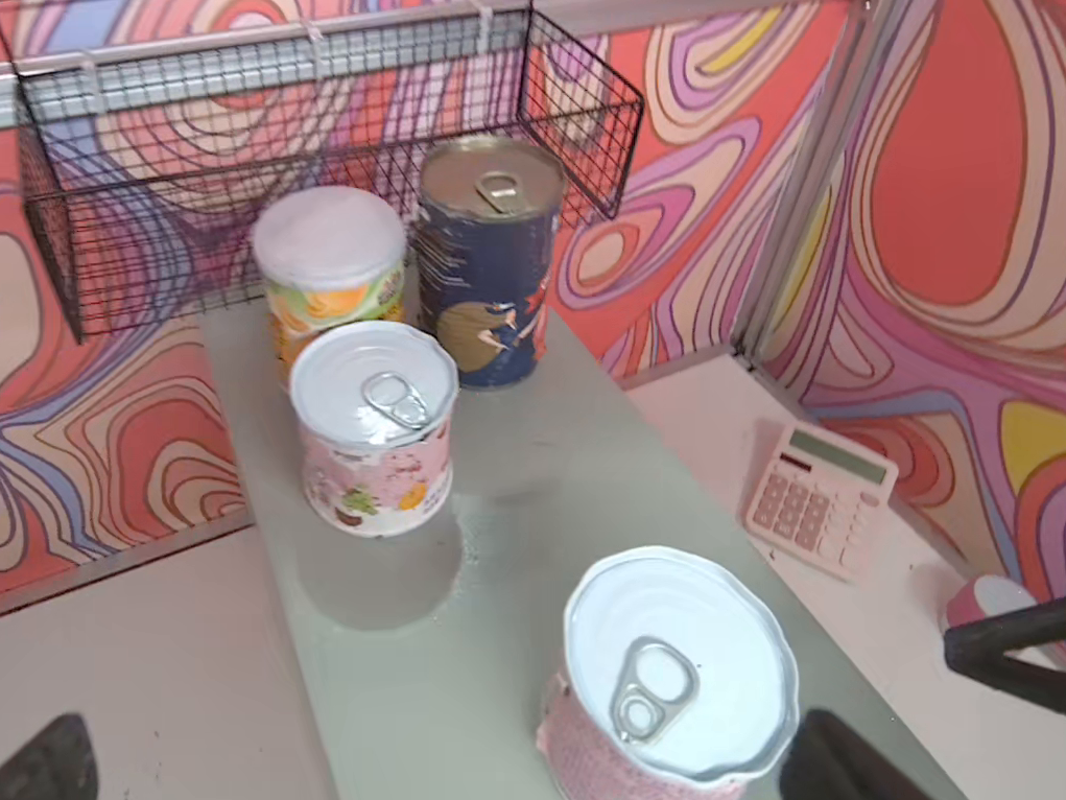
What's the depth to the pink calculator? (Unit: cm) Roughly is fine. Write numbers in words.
Seventy-seven centimetres
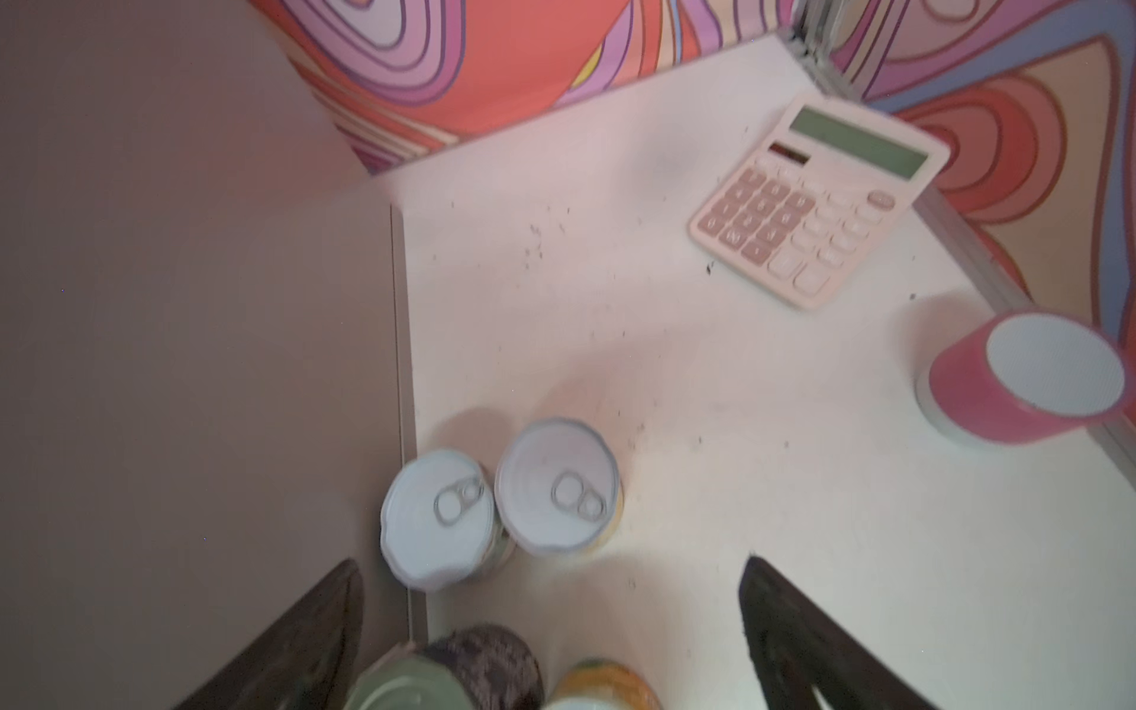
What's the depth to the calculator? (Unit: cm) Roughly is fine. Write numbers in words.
Thirty-one centimetres
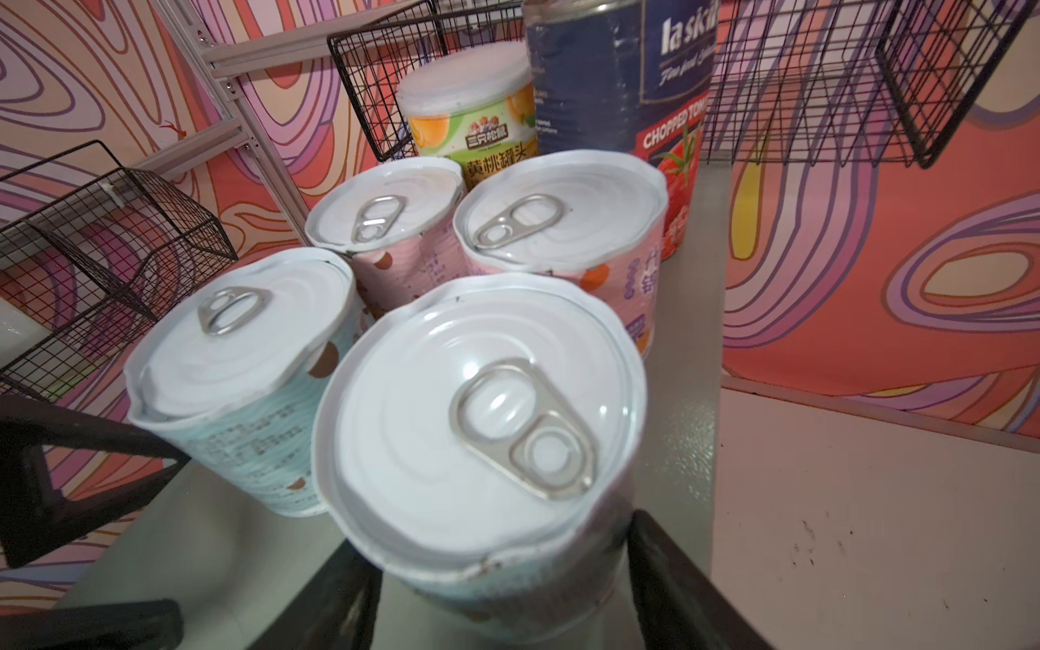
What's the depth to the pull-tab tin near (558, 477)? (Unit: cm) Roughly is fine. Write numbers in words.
Seven centimetres
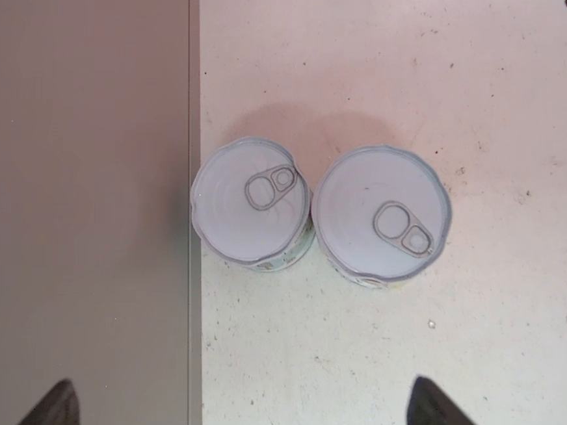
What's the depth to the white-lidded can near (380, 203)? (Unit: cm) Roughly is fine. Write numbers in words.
Twenty-five centimetres
